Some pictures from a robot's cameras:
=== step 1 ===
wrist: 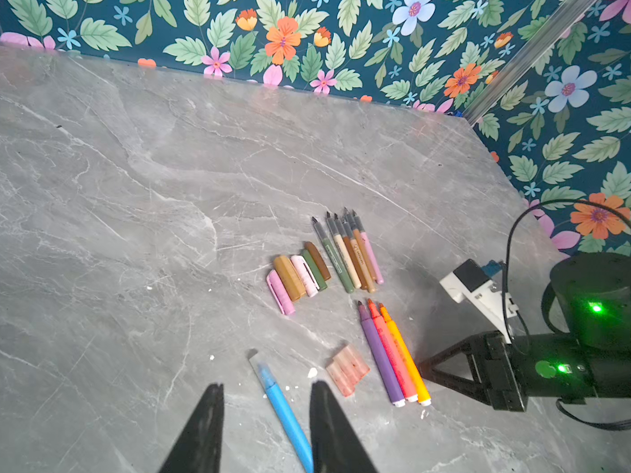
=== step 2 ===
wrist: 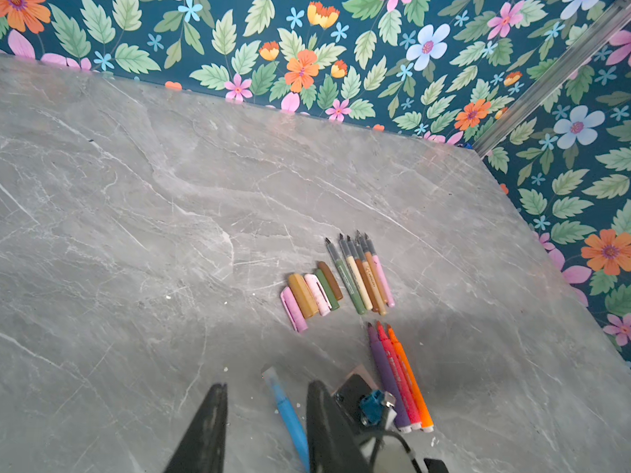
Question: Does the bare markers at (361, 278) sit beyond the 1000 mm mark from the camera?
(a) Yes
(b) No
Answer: (b)

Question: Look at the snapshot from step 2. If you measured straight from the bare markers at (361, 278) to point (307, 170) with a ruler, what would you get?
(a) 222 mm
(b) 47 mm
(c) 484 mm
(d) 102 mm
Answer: (a)

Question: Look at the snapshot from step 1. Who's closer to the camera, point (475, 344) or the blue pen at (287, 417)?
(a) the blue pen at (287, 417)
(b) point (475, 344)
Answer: (a)

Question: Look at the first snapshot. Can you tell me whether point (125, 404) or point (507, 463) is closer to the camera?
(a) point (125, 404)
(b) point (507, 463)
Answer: (a)

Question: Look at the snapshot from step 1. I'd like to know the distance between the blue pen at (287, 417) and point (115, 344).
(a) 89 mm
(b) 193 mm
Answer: (b)

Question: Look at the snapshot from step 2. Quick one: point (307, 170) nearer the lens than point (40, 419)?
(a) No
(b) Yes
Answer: (a)

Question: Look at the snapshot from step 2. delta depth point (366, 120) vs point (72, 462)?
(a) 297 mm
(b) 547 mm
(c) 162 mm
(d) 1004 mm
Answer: (b)

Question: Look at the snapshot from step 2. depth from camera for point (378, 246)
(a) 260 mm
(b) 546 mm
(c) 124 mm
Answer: (b)

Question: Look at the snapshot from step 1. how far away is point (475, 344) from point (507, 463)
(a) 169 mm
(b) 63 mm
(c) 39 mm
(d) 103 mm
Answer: (a)

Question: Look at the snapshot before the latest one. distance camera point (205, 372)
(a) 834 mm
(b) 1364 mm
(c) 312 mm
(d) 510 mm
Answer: (c)

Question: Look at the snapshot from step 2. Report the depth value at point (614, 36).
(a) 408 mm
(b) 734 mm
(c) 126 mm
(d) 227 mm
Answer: (b)

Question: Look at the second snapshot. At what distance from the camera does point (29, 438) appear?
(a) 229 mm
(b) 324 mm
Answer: (a)

